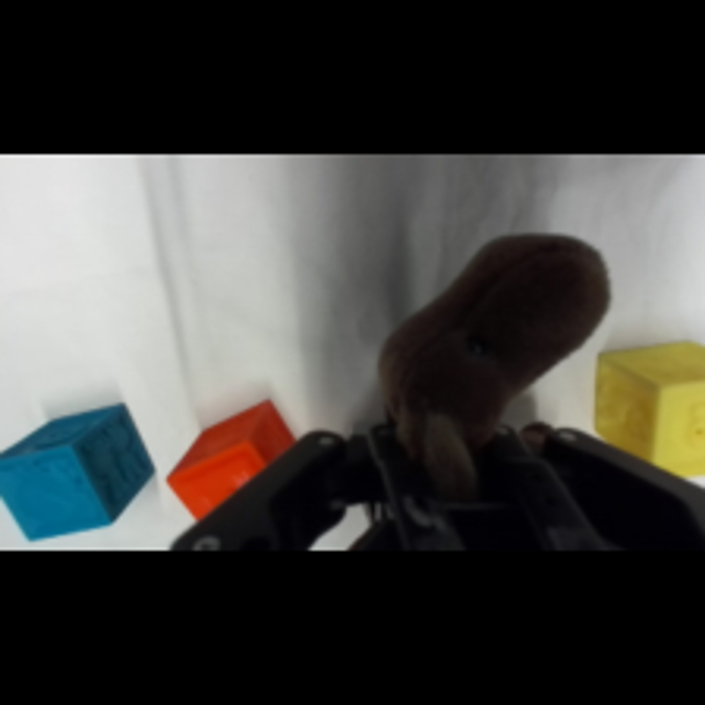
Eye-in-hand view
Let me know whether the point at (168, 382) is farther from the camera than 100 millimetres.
yes

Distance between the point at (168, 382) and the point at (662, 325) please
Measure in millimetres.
approximately 319 millimetres

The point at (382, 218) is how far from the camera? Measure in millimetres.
approximately 219 millimetres

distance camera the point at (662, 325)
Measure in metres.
approximately 0.238 metres

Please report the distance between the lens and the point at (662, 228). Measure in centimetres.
approximately 21.9 centimetres

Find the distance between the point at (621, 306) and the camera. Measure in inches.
approximately 9.2 inches

